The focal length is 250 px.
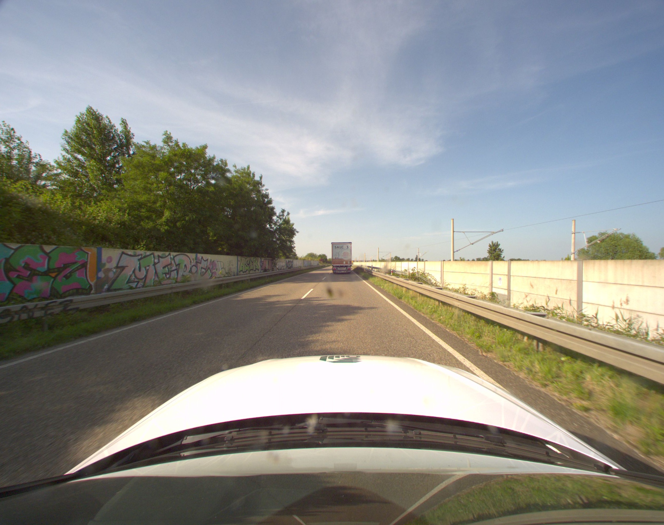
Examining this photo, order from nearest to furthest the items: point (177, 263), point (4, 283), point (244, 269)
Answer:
point (4, 283) → point (177, 263) → point (244, 269)

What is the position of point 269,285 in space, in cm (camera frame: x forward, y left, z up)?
(1672, 450, -164)

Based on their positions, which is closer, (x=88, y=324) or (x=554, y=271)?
(x=88, y=324)

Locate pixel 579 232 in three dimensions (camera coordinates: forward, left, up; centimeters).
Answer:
(2550, -2496, 291)

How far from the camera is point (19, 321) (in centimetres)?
516

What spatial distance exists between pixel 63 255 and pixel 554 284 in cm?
2139

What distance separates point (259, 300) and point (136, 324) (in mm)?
4274

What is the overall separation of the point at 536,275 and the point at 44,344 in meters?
20.2

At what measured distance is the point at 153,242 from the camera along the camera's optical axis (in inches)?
608

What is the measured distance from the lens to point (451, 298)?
6383 millimetres

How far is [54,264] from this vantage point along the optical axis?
7.67 m

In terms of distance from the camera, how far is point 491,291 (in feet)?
62.2

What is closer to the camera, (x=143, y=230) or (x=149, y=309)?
(x=149, y=309)

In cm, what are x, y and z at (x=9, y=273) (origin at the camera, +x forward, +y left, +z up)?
(663, 874, -34)

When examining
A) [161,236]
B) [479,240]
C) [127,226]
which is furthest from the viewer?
[479,240]

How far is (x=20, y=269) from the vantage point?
22.4ft

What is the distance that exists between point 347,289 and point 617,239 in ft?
211

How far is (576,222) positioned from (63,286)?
1520 inches

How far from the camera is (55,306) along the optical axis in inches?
219

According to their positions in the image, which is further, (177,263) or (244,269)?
(244,269)

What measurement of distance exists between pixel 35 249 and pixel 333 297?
30.9ft

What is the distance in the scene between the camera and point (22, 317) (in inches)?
204

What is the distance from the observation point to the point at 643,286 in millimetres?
9577
